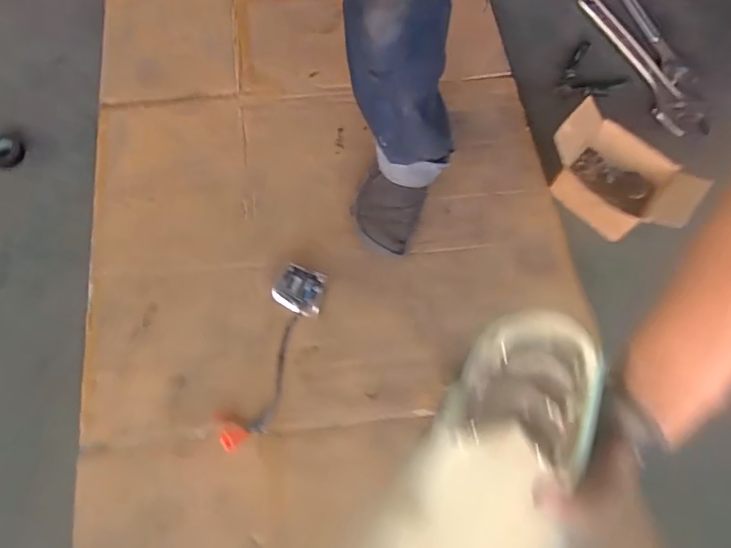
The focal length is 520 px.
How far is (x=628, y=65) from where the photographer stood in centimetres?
101.9

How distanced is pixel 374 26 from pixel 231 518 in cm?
61.1

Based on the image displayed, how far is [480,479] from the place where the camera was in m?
0.397

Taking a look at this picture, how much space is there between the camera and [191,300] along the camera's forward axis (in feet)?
2.447

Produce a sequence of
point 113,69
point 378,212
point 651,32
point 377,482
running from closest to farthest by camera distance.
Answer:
point 377,482 → point 378,212 → point 113,69 → point 651,32

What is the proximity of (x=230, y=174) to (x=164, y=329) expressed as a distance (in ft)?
0.911

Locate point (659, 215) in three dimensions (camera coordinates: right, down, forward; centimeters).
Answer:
(44.0, -8.7, 81.6)

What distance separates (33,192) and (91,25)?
467 millimetres

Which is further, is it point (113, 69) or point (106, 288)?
point (113, 69)

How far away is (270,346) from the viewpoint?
2.519 feet

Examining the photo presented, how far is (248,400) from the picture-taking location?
73.2 centimetres

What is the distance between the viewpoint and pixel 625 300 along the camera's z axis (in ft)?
3.825

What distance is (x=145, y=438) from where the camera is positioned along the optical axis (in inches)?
26.51

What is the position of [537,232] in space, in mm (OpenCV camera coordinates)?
(273, -66, 853)

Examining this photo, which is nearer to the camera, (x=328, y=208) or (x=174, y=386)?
(x=174, y=386)

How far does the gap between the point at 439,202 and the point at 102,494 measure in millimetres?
659

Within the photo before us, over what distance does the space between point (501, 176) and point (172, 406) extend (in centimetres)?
63.5

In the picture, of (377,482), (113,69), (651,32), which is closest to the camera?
(377,482)

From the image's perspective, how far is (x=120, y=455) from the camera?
2.152 feet

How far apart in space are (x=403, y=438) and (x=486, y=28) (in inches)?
30.26

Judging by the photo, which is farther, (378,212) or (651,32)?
(651,32)

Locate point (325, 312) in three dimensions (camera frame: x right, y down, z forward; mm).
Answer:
(-61, 58, 777)

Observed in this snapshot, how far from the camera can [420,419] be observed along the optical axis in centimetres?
73.1
